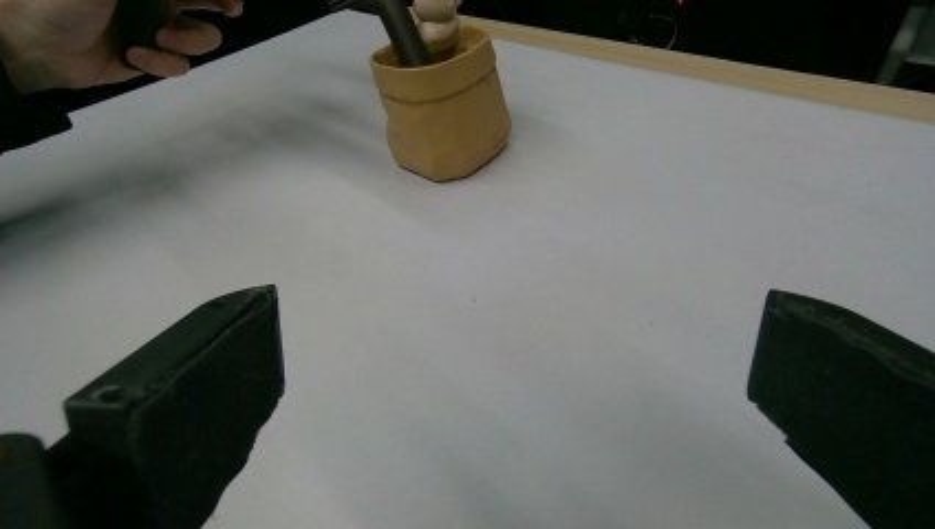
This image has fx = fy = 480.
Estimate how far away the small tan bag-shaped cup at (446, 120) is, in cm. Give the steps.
Real size ≈ 7.4 cm
Endpoints: (433, 64), (460, 178)
Size in the image = √((460 − 433)² + (178 − 64)²) = 117 px
Depth = focal length × real size ÷ size in the image = 480 × 7.4 ÷ 117 = 30.4 cm
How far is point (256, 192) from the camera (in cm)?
34.3
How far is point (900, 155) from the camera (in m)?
0.274
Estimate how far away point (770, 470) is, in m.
0.162
